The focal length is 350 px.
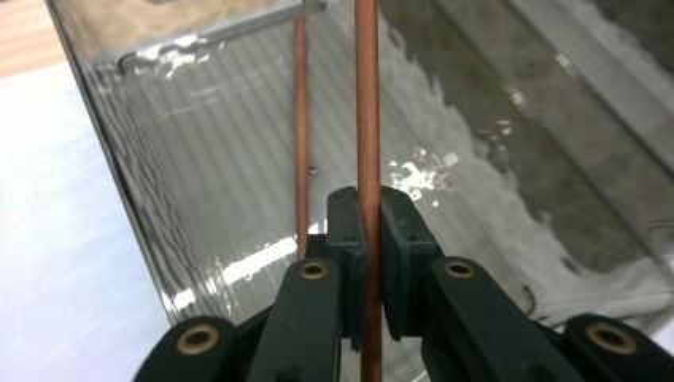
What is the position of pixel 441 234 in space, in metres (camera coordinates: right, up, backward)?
(0.059, -0.025, -0.197)

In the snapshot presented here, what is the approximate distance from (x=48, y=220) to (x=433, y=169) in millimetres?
215

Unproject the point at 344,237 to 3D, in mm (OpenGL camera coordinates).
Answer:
(2, -10, -78)

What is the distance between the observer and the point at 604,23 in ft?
0.88

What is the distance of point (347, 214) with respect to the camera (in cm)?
8.9

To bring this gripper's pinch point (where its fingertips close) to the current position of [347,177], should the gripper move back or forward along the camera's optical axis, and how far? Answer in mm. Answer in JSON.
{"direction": "forward", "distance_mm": 91}

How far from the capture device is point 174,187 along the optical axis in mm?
191

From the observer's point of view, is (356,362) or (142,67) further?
(142,67)

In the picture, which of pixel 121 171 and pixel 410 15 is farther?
pixel 410 15

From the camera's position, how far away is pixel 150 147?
0.646ft

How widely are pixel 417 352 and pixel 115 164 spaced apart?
15.6 centimetres

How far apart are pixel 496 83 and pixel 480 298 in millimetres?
130

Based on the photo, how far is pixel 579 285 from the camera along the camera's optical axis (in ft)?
0.64

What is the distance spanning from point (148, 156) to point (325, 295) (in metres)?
0.16

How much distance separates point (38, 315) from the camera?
0.16m

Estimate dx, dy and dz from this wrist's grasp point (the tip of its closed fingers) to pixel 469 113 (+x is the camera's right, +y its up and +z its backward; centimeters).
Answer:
(5.9, 4.8, -6.4)

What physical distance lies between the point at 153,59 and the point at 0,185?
0.358 ft

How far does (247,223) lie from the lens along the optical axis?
0.614 ft

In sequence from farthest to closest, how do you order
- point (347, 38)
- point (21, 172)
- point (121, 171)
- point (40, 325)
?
point (347, 38)
point (21, 172)
point (40, 325)
point (121, 171)

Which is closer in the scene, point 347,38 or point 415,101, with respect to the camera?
point 415,101

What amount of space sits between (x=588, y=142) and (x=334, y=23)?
18.0 cm

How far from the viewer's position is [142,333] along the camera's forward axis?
0.16 metres

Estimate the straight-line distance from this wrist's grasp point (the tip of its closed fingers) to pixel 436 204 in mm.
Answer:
103

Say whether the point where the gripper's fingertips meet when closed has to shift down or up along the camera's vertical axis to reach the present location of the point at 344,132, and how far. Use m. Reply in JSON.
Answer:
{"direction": "up", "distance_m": 0.044}

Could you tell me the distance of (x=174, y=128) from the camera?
0.20 m

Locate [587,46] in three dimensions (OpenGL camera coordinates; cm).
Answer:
(19.8, 11.4, -27.0)

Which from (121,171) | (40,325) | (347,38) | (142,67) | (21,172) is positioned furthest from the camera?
(347,38)
